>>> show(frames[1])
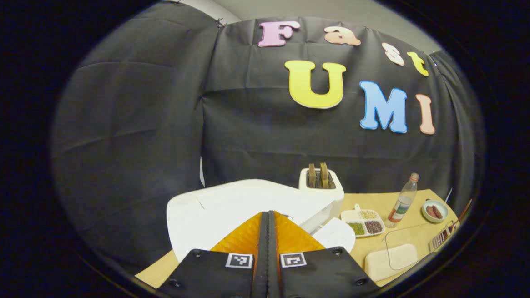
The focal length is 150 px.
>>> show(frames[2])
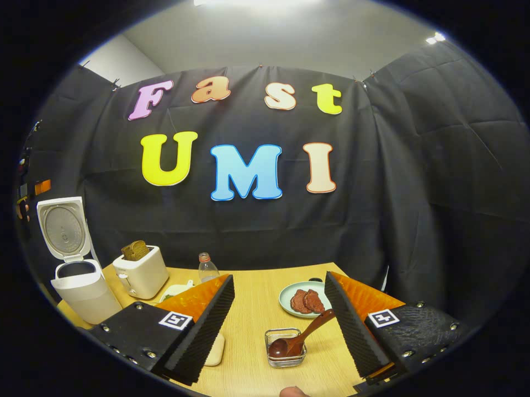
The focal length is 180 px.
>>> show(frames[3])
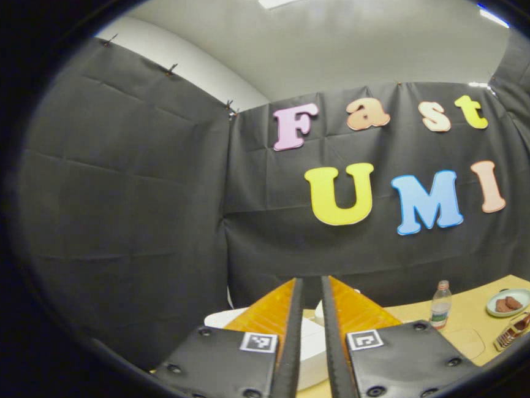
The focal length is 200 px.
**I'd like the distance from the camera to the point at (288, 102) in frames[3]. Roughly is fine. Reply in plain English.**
About 47 in.

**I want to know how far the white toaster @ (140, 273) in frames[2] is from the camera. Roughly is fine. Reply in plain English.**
16 in from the camera.

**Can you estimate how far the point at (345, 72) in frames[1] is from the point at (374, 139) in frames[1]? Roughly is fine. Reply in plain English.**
17 in or so.

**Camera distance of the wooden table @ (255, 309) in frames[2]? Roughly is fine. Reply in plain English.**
That's 17 in.

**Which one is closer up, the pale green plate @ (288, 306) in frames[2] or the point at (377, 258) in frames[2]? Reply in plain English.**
The pale green plate @ (288, 306) in frames[2], by the look of it.

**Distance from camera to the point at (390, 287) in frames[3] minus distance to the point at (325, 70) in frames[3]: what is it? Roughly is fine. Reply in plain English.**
-59 in.

